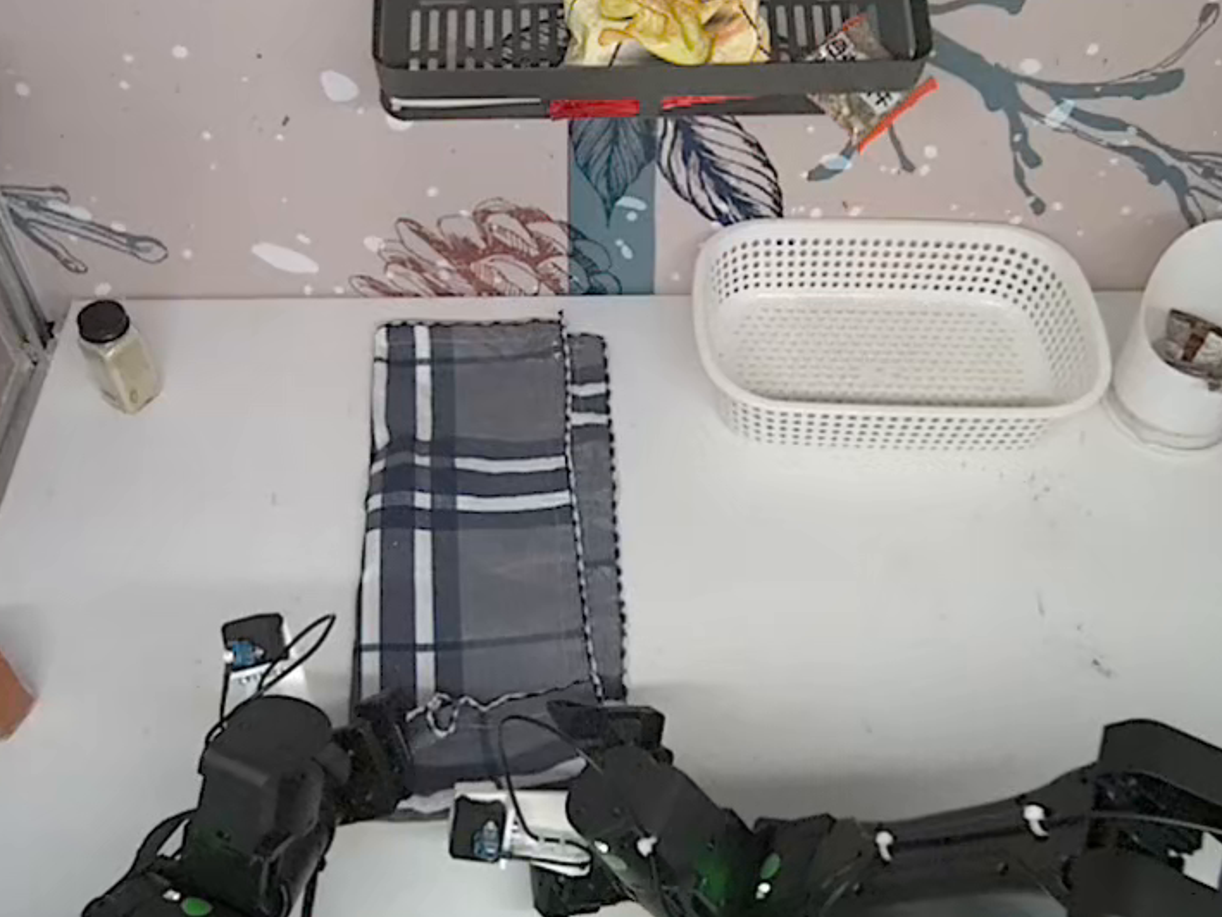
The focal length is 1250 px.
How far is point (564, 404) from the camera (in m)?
1.15
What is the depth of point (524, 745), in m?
0.94
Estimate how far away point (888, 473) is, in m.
1.11
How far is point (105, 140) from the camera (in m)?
1.13
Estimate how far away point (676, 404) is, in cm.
116.7
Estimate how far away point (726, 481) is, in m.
1.11
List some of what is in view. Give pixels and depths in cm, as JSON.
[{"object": "small jar pale contents", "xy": [124, 374], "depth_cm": 113.0}, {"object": "white round container", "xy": [1214, 307], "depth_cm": 106.8}, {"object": "white plastic basket", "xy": [807, 335], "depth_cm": 121.0}]
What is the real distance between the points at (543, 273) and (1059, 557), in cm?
54.8
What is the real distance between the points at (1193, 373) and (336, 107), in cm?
77.3
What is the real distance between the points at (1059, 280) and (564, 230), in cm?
47.0
